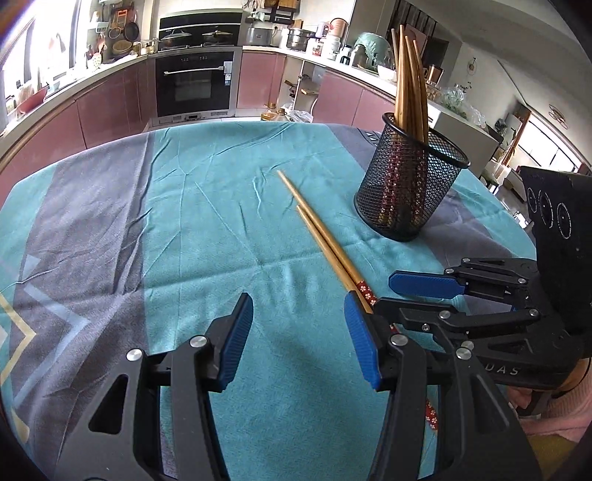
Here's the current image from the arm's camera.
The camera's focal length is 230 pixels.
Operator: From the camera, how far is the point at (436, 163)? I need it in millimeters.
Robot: The point at (436, 163) sits about 142 millimeters away.
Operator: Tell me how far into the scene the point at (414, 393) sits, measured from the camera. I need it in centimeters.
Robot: Somewhere near 4.8 centimeters.
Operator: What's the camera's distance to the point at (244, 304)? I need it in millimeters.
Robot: 107 millimeters from the camera.
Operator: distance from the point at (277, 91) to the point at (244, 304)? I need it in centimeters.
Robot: ~230.1 centimeters
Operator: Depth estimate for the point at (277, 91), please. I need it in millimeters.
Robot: Close to 1872 millimeters.
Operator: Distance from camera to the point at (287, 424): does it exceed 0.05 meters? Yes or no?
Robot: Yes.
